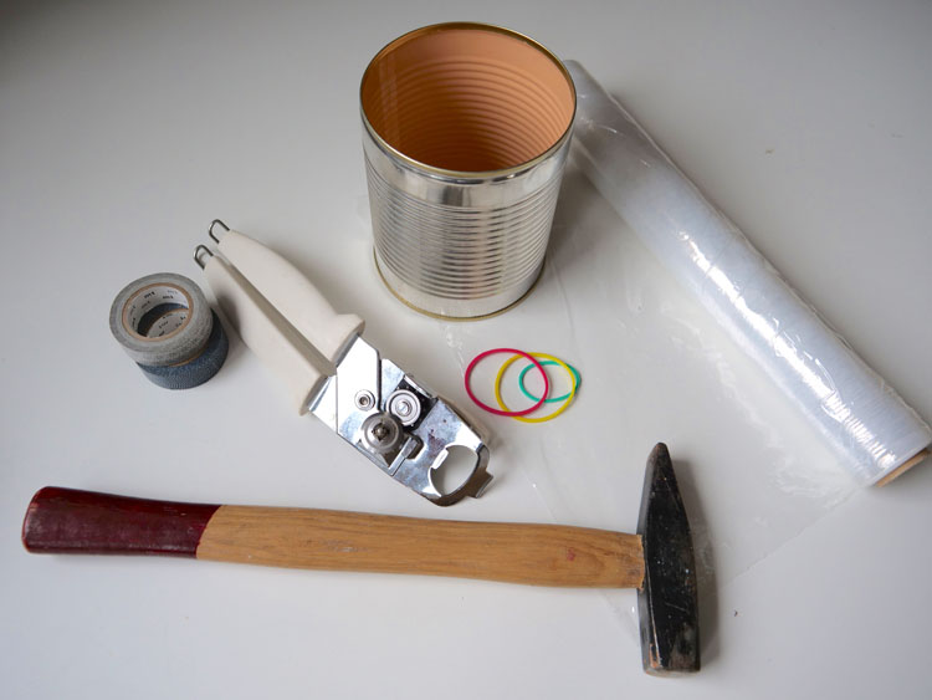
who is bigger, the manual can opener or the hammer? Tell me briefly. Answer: The hammer comes out bigger.
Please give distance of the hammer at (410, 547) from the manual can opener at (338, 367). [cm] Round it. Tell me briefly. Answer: Around 10 cm, point to point.
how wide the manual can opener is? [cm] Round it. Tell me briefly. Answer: Just about 5 cm.
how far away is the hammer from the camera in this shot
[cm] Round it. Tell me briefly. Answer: That's 52 cm.
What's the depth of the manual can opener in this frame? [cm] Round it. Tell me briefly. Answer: It's about 56 cm away.
